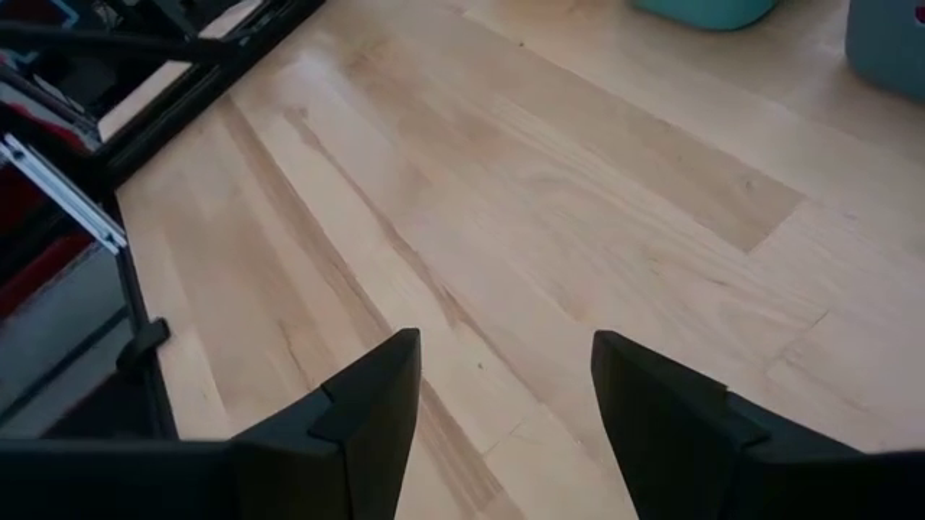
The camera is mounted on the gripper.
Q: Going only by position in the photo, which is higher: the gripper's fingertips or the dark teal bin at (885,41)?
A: The dark teal bin at (885,41)
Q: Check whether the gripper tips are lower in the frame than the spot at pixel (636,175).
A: Yes
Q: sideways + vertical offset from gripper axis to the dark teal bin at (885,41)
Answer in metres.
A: Right by 0.211 metres, then up by 0.080 metres
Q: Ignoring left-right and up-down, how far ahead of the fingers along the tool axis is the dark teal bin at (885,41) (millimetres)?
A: About 175 millimetres
